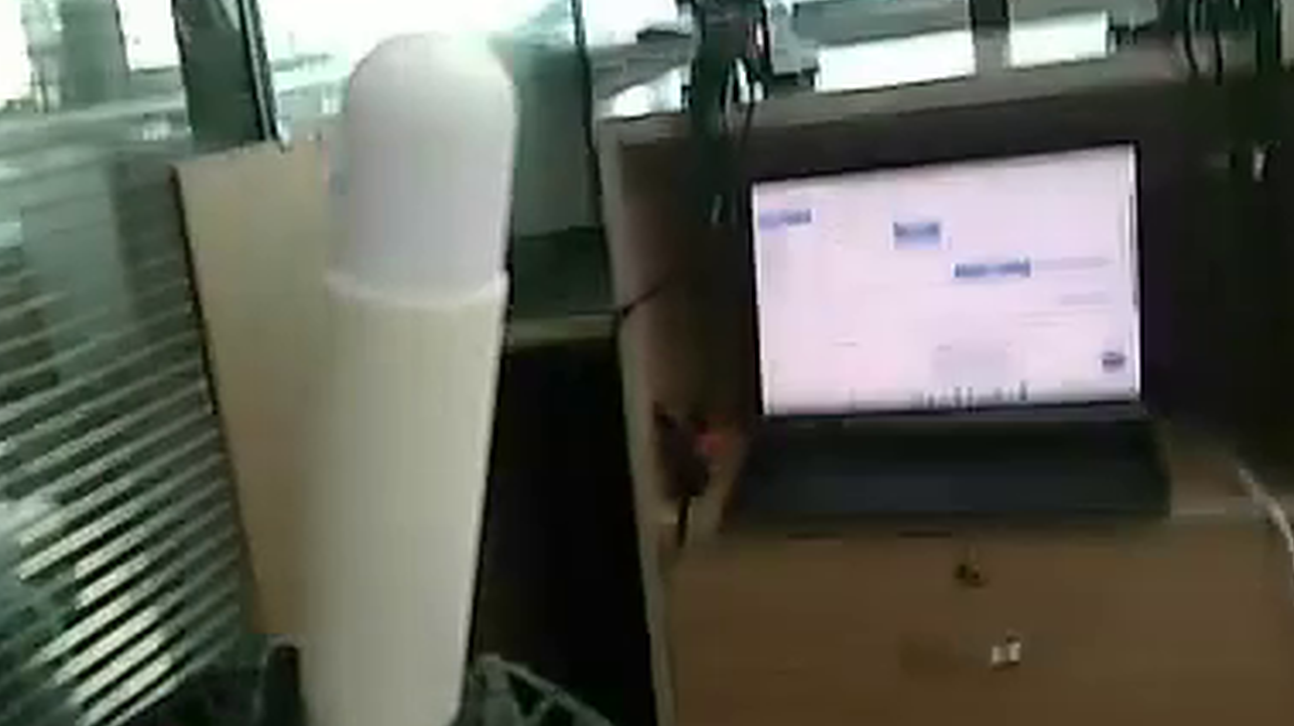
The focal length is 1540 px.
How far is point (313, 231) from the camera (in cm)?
138.7
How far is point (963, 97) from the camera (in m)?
1.105
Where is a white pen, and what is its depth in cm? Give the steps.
Location: (402, 577)
Endpoints: (300, 657), (464, 667)
Span in pixels = sqrt((464 - 300)^2 + (667 - 657)^2) = 164 px
True span: about 1.4 cm
Distance = focal length * true span / span in pixels = 1540 * 1.4 / 164 = 13.1 cm
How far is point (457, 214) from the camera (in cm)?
11.2
